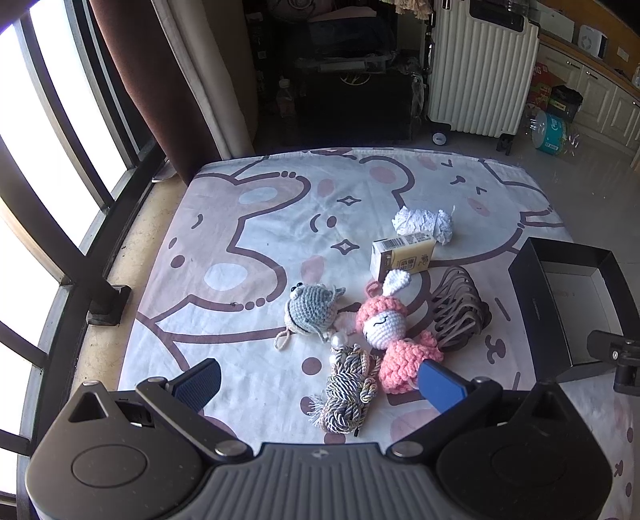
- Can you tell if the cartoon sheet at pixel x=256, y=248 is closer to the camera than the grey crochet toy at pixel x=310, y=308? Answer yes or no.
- no
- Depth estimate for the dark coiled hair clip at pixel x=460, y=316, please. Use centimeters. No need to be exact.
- roughly 28 centimeters
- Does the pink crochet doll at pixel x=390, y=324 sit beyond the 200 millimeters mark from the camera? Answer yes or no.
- yes
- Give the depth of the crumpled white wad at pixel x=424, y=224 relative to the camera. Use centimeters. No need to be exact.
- roughly 37 centimeters
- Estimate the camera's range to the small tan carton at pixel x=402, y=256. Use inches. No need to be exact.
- roughly 13 inches
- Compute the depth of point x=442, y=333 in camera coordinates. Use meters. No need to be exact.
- roughly 0.30 meters
